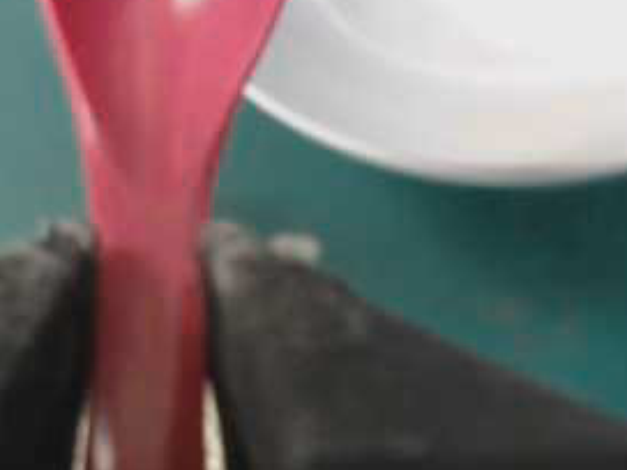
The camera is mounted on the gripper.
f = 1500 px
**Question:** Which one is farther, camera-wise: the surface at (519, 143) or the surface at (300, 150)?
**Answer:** It's the surface at (300, 150).

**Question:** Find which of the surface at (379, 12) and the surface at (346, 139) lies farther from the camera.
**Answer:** The surface at (379, 12) is deeper.

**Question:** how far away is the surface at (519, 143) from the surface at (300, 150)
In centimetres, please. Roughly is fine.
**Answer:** About 8 cm, straight-line.

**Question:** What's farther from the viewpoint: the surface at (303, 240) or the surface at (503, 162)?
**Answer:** The surface at (303, 240), by depth.

